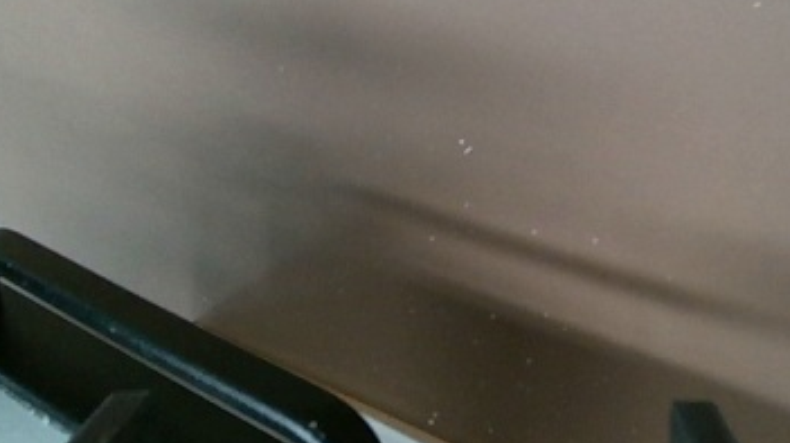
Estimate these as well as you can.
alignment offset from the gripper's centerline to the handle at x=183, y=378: Left by 67 mm and down by 22 mm.
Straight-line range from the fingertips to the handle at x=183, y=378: 97 mm.
